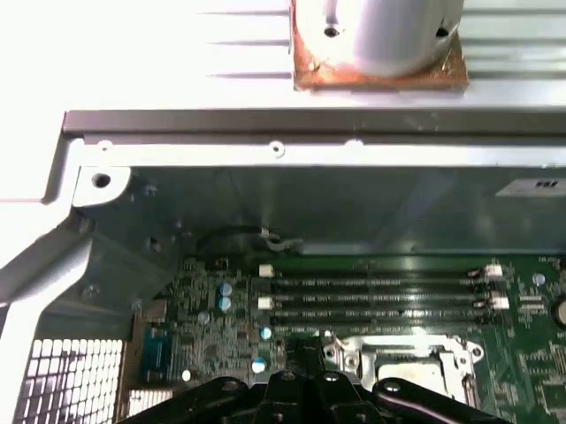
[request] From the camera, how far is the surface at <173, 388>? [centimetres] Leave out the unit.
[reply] 20.8
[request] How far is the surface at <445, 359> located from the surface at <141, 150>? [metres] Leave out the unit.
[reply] 0.216
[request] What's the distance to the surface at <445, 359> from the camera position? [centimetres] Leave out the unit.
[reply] 22.0
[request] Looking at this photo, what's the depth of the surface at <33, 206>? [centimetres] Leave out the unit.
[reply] 9.6
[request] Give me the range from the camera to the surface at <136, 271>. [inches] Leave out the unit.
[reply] 6.0
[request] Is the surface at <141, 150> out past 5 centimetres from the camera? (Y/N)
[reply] Y
